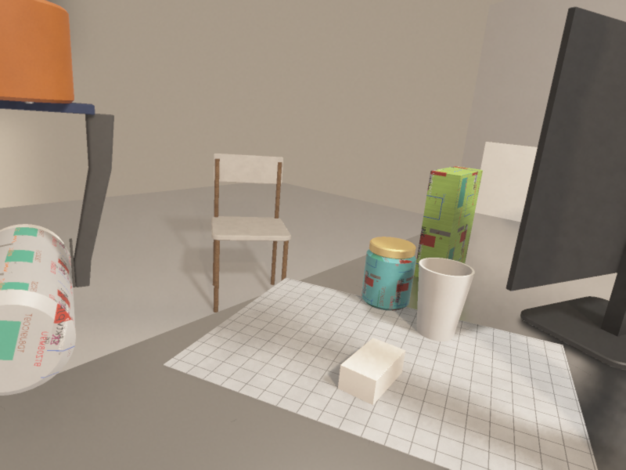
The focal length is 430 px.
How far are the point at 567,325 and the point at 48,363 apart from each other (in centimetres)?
68.7

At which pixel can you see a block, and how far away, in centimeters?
(371, 370), 46.5 centimeters

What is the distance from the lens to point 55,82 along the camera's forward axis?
0.251 meters

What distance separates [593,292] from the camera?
83.7 centimetres

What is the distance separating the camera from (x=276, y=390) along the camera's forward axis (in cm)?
46.8

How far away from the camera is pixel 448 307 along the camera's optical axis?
58.0 centimetres

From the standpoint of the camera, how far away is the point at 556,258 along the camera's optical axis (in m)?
0.556

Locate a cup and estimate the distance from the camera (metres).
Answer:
(441, 296), 0.576 metres

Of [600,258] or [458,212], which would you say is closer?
[600,258]

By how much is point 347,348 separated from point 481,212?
3.548ft

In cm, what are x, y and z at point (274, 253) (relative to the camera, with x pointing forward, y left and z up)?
(283.4, 25.5, -12.1)

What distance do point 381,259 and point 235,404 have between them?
12.46 inches

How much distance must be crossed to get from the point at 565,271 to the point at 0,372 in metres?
0.610

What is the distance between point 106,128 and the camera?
0.286 m

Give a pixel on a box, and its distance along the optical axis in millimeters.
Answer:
(448, 214), 779 millimeters

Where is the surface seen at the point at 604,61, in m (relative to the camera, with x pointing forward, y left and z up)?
(0.488, -0.330, 0.196)

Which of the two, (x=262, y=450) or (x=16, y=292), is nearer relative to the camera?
(x=16, y=292)

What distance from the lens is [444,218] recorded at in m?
0.785

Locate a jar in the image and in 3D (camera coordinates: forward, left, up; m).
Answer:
(389, 273), at (0.659, -0.117, -0.059)

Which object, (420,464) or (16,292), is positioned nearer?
(16,292)

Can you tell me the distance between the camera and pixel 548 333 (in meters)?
0.650
